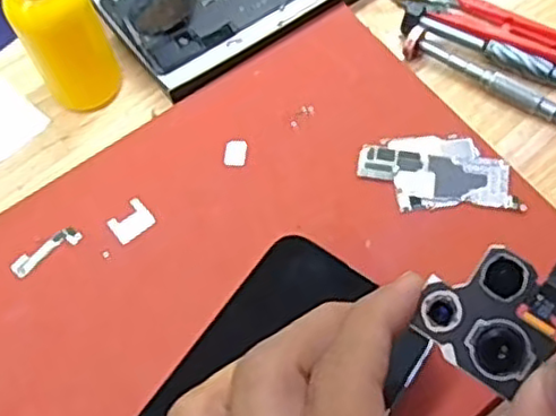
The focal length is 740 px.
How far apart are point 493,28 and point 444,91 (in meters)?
0.04

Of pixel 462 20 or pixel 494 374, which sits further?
pixel 462 20

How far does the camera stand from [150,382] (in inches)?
11.85

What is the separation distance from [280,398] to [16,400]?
0.511ft

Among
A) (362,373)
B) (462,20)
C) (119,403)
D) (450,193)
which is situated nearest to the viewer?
(362,373)

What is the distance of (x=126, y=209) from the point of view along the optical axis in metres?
0.34

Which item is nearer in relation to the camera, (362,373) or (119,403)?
(362,373)

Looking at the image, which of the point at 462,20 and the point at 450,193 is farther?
the point at 462,20

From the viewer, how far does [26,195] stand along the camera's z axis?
1.159ft

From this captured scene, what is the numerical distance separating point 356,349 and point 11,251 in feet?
0.65

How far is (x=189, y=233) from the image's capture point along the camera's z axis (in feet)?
1.08

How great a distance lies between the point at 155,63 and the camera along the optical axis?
0.38m

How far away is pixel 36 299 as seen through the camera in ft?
1.06

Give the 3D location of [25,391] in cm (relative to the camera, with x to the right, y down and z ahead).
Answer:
(-10.0, 7.2, 30.6)

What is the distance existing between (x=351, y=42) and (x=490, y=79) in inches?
2.85

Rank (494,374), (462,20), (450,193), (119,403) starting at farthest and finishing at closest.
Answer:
(462,20) → (450,193) → (119,403) → (494,374)

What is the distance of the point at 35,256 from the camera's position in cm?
33.1

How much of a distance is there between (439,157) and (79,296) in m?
0.17

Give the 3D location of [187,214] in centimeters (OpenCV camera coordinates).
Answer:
(-4.0, 0.2, 33.3)

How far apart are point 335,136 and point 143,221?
0.317ft

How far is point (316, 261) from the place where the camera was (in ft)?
1.00

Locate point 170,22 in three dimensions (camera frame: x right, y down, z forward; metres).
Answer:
(-0.055, -0.097, 0.381)

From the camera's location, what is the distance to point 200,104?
358 mm
